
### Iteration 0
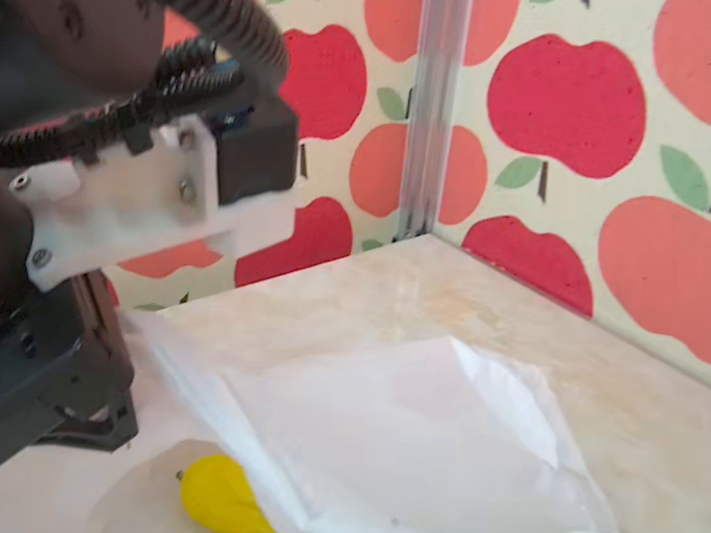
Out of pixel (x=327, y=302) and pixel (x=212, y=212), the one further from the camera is pixel (x=327, y=302).
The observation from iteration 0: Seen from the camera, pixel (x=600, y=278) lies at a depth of 78 centimetres.

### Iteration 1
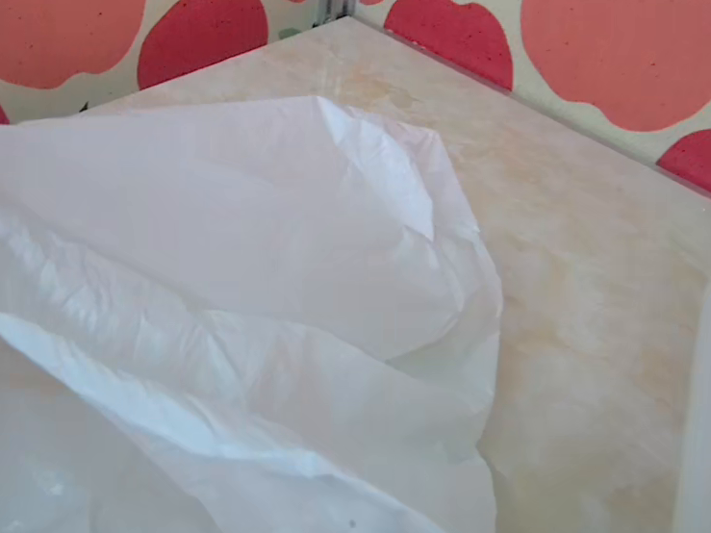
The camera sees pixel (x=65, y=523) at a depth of 32 centimetres.
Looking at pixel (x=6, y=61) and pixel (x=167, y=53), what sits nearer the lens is pixel (x=6, y=61).

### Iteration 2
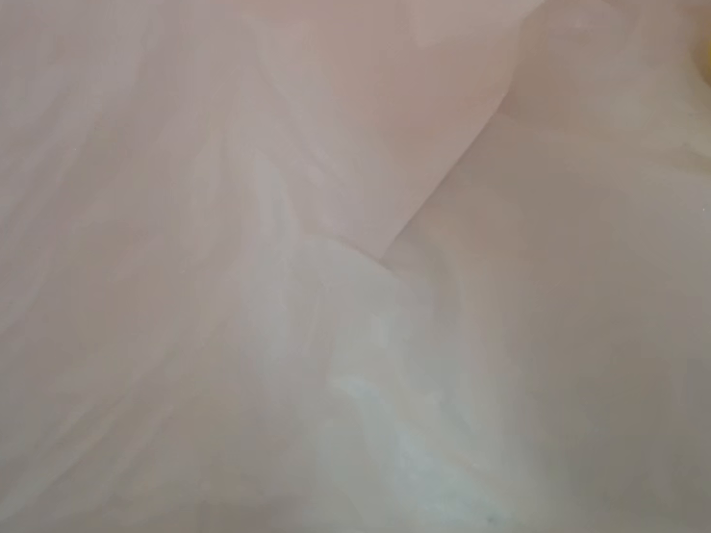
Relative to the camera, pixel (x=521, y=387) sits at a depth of 16 centimetres.
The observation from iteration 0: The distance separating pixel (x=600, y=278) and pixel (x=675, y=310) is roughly 8 centimetres.
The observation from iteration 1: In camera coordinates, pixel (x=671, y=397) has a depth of 44 centimetres.
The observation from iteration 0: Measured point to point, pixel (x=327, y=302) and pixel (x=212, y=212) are 53 centimetres apart.
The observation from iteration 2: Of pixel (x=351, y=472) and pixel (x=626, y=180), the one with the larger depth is pixel (x=626, y=180).
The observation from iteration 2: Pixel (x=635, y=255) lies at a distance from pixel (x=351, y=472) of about 9 centimetres.
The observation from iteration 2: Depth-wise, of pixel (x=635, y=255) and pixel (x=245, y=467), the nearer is pixel (x=245, y=467).
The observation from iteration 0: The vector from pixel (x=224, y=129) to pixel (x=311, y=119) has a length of 60 centimetres.
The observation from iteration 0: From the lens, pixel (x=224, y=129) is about 19 centimetres away.
